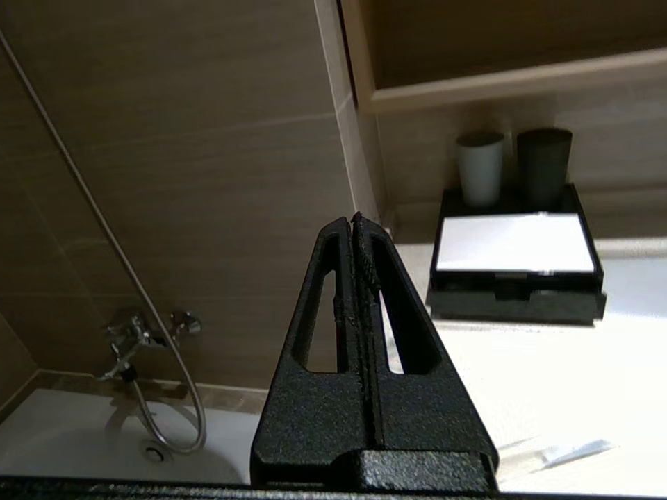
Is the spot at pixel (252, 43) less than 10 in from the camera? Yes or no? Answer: no
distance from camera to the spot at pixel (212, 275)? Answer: 30.7 in, roughly.
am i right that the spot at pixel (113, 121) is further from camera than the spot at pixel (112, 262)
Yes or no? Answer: no
